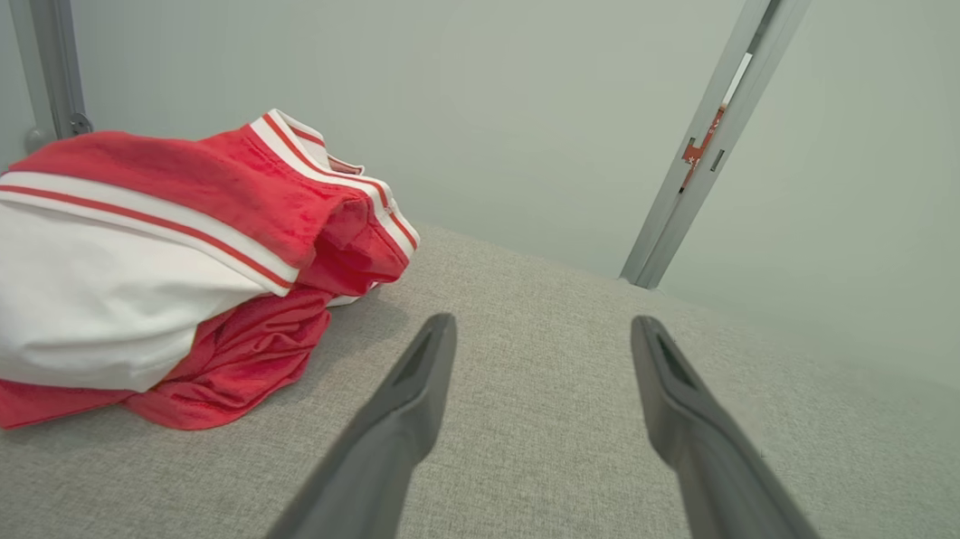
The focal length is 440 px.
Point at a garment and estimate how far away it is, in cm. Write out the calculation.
Pixel: (159, 265)
Edges: (164, 139), (200, 428)
Apparent size = √((200 − 164)² + (428 − 139)²) = 291 px
Real size ≈ 13.1 cm
Distance from the camera = focal length × real size / apparent size = 440 × 13.1 / 291 = 19.8 cm
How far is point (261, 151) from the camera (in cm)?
21.8
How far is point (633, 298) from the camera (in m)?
0.452
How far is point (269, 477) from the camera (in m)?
0.199
